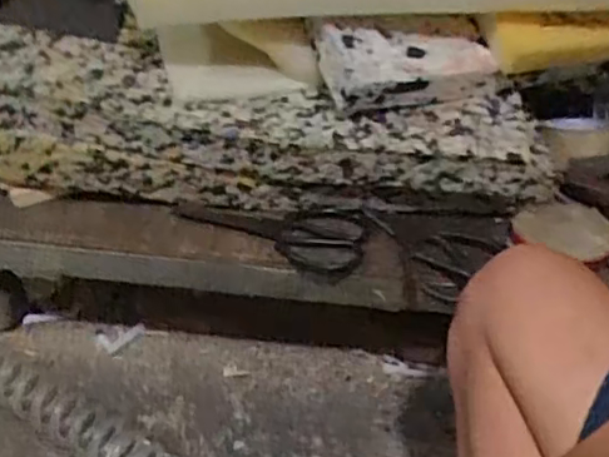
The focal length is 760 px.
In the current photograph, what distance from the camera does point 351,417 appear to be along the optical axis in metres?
0.857

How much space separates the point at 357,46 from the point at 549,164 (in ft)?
0.842

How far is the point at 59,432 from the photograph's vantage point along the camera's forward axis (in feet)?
2.628

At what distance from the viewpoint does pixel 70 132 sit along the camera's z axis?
79.4 centimetres

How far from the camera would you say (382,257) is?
2.553 feet

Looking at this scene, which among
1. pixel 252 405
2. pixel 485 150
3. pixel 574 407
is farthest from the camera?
pixel 252 405

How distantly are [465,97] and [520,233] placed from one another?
15.7 centimetres

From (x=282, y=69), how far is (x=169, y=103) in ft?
0.441

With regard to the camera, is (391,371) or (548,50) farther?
(391,371)

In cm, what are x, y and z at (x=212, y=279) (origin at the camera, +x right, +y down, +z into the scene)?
(-9.7, 5.4, 80.2)

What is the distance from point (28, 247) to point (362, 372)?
0.407m

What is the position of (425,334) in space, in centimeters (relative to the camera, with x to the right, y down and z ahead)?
(14.3, 12.6, 90.7)

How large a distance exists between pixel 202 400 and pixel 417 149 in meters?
0.370

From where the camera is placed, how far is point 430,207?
2.779 feet

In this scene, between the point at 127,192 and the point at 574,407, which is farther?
the point at 127,192

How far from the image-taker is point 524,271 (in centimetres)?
56.2

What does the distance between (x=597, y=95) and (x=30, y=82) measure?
690 mm

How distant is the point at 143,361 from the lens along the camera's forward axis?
90.3cm

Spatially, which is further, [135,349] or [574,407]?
[135,349]

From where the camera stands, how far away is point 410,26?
0.781 m

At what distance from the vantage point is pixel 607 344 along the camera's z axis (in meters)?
0.544

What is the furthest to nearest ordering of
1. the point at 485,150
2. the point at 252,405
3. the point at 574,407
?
the point at 252,405, the point at 485,150, the point at 574,407

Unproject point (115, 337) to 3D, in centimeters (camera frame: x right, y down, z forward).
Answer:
(-23.3, 13.5, 93.6)
